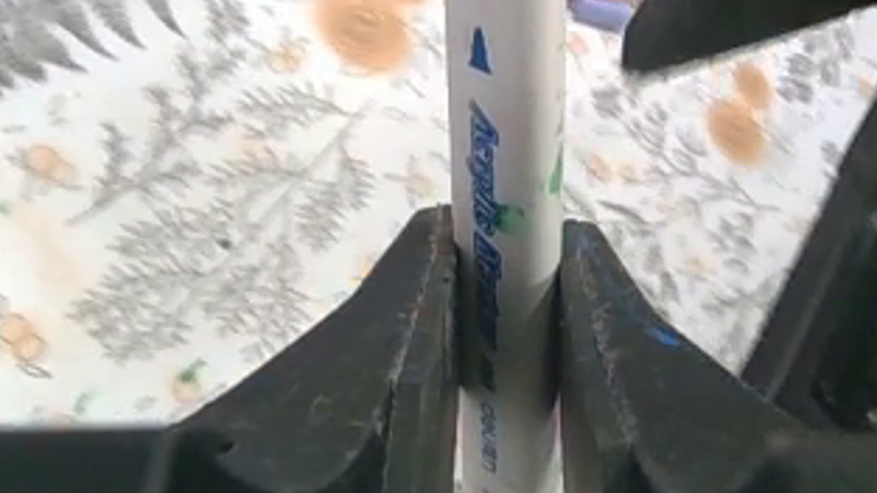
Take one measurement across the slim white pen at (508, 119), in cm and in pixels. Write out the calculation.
Real span: about 1.2 cm
Endpoints: (449, 119), (564, 119)
Apparent span = 564 - 449 = 115 px
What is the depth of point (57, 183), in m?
0.375
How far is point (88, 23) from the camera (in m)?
0.410
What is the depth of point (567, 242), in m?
0.130
